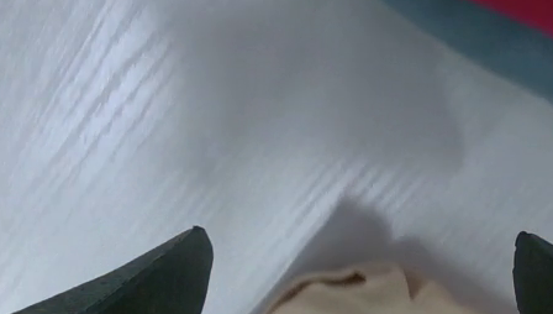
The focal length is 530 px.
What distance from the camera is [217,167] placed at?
0.172m

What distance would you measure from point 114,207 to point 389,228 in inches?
3.52

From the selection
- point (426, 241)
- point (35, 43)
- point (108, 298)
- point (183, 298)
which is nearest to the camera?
point (108, 298)

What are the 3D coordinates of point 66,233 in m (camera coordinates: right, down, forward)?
(-0.066, 0.025, 0.181)

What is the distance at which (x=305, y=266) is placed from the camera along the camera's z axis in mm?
185

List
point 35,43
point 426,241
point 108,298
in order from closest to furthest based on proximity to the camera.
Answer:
point 108,298, point 35,43, point 426,241

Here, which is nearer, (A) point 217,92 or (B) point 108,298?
(B) point 108,298

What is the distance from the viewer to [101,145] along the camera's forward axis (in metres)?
0.170

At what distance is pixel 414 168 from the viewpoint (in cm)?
17.0

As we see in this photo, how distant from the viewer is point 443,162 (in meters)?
0.169

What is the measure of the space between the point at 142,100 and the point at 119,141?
0.015m

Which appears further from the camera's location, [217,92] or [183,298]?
[217,92]

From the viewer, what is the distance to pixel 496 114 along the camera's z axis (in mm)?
162

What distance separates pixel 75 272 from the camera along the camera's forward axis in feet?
0.614

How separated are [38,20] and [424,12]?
104 mm

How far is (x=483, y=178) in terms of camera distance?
0.171 m

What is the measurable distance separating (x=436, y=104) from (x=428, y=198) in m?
0.033

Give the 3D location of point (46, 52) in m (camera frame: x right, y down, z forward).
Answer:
(-0.062, -0.029, 0.160)

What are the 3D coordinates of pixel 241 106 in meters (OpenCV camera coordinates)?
(-0.010, -0.015, 0.164)

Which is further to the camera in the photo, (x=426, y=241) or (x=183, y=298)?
(x=426, y=241)

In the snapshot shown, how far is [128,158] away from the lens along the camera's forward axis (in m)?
0.171

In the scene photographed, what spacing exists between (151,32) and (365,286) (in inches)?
4.28
